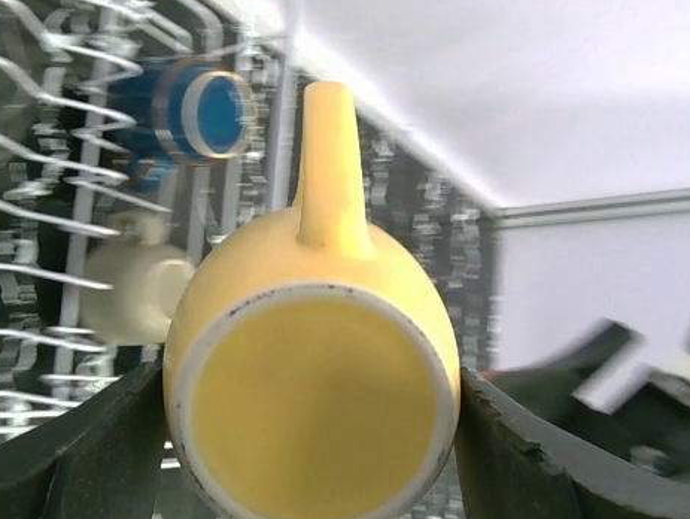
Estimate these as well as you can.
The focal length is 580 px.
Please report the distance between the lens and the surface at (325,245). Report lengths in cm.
Roughly 11.6 cm
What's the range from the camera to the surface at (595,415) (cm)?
Roughly 33.8 cm
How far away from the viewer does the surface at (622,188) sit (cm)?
Roughly 90.7 cm
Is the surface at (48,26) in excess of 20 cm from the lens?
Yes
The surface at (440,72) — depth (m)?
Roughly 0.626 m
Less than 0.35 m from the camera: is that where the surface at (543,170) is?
No
